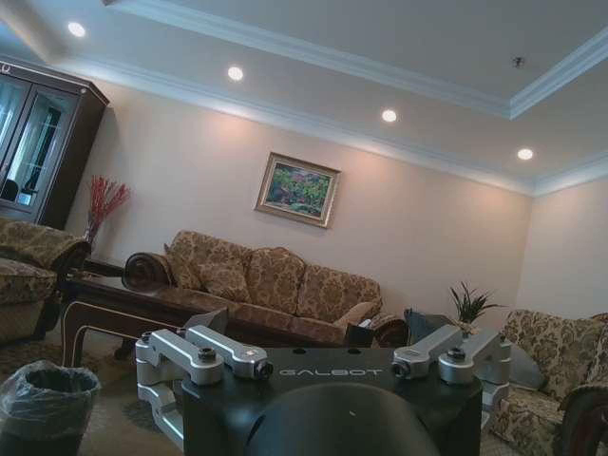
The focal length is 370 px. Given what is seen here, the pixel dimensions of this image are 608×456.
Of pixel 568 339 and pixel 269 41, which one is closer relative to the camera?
pixel 568 339

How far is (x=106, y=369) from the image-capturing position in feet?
6.788

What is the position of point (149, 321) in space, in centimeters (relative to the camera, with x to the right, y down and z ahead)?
(-67.9, 41.3, 168.5)

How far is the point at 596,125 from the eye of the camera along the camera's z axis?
2.952 metres

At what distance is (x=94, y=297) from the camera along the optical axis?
1.674m

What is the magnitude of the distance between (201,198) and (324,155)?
1373 millimetres

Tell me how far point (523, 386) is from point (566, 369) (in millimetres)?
263

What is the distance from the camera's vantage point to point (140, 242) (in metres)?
3.737

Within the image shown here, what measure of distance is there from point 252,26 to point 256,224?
5.963 feet

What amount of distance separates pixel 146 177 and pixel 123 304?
2.454 metres

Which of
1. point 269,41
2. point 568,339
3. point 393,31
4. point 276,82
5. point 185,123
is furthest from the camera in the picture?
point 185,123

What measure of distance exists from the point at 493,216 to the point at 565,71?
182.7 cm

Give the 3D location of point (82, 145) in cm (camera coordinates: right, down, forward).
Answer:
(-213.2, -83.7, 363.0)

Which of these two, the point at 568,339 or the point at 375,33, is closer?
the point at 568,339

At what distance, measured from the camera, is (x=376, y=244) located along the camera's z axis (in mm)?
3930

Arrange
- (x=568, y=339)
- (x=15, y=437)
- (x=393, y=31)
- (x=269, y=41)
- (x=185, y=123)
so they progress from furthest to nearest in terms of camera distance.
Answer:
(x=185, y=123) → (x=269, y=41) → (x=393, y=31) → (x=568, y=339) → (x=15, y=437)

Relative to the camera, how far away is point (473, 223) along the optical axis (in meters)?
4.047

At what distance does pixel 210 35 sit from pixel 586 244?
3732 millimetres

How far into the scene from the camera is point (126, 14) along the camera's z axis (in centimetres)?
304.0

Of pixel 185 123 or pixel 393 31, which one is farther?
pixel 185 123

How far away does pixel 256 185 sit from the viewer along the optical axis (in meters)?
3.910

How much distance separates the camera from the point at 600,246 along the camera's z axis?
3134 mm

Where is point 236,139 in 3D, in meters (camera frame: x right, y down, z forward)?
(-0.670, -0.976, 3.957)
